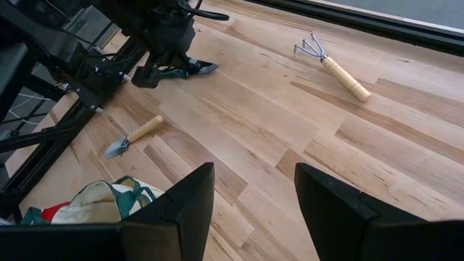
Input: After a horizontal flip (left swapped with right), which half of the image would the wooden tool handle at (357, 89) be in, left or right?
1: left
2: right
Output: 1
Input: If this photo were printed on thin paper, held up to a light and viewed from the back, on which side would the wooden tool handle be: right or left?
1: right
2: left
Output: 2
